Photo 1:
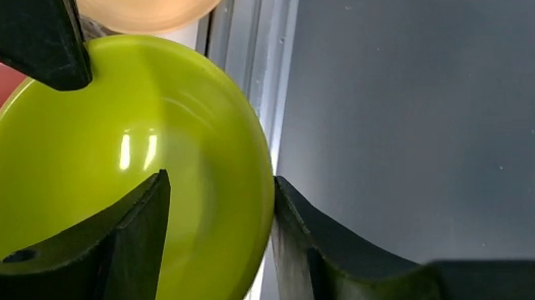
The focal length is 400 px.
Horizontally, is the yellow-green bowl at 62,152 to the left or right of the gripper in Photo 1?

left

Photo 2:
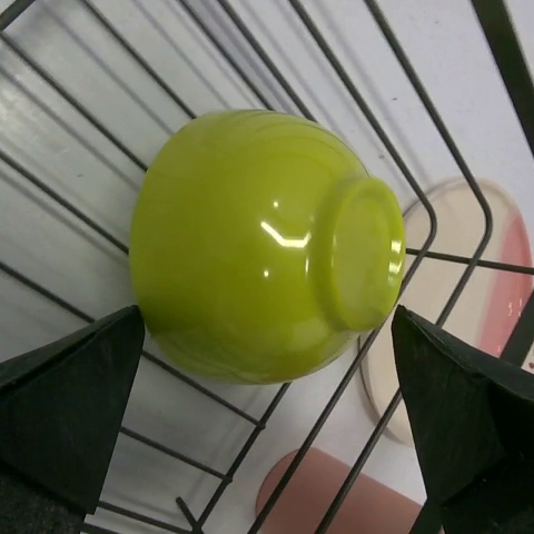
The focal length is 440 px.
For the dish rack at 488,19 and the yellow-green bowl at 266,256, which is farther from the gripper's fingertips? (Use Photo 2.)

the dish rack

